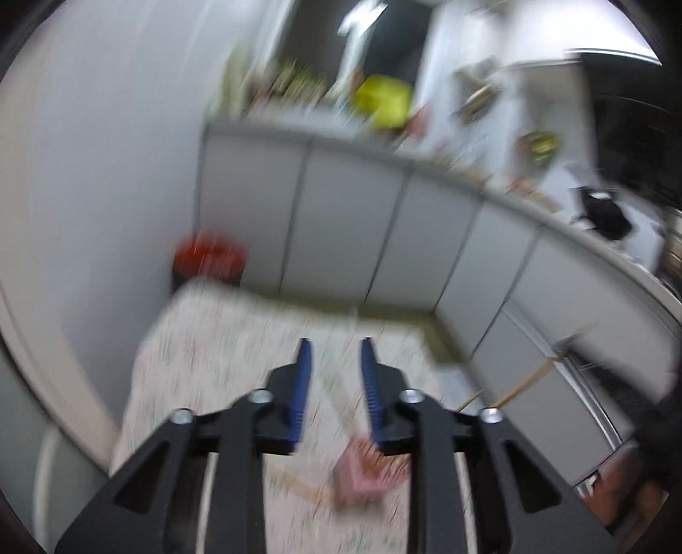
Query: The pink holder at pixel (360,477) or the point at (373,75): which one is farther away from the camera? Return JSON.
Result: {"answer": "point at (373,75)"}
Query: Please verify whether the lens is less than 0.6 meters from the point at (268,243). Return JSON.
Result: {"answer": false}
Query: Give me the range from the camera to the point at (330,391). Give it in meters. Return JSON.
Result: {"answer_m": 0.463}
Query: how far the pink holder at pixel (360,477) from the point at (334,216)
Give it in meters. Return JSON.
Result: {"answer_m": 0.892}
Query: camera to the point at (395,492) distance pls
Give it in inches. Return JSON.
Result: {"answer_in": 12.0}
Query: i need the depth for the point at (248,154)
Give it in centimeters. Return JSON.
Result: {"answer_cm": 82.2}
